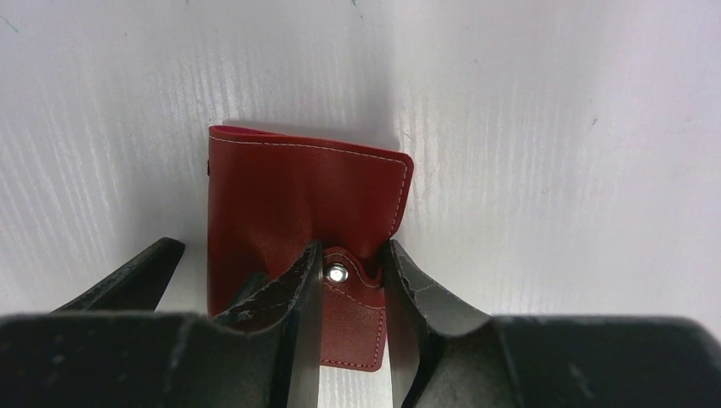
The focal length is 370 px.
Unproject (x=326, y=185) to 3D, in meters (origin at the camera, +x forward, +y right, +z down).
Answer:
(0.137, -0.012, -0.007)

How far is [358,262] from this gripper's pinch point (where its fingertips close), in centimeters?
0.7

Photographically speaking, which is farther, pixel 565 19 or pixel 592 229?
pixel 592 229

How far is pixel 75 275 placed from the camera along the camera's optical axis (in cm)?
16.5

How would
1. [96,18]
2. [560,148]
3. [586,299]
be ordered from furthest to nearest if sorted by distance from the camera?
[586,299] → [560,148] → [96,18]

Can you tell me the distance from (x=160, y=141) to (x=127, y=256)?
0.056 m

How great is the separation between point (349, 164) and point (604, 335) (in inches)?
4.26

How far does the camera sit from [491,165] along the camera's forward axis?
0.502 feet

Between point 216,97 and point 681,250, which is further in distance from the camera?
point 681,250

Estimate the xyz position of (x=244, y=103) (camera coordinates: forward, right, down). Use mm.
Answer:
(141, -44, -39)

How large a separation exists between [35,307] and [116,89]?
0.113 m

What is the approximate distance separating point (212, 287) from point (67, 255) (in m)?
0.067

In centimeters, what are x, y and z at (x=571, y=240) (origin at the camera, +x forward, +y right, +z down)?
(16.6, 9.7, 1.6)

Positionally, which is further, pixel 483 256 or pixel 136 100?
pixel 483 256

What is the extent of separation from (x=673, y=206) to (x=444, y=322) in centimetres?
15.7

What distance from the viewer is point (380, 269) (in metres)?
0.152

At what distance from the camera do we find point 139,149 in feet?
0.479

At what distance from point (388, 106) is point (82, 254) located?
0.148m

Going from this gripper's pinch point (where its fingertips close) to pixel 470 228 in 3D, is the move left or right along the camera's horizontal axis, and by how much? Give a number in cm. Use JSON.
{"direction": "right", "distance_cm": 5.1}

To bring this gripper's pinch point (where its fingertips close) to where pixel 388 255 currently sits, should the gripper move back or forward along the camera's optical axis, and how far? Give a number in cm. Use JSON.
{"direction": "back", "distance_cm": 2.3}

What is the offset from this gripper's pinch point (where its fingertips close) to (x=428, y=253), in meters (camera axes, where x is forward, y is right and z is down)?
(0.017, 0.033, 0.005)

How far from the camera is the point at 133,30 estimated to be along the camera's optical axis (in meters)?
0.131

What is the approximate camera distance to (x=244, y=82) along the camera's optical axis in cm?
13.8

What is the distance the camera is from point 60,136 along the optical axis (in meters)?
0.143

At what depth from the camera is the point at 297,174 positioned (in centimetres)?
13.6

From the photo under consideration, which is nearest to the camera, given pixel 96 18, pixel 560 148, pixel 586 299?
pixel 96 18

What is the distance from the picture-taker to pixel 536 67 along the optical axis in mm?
140
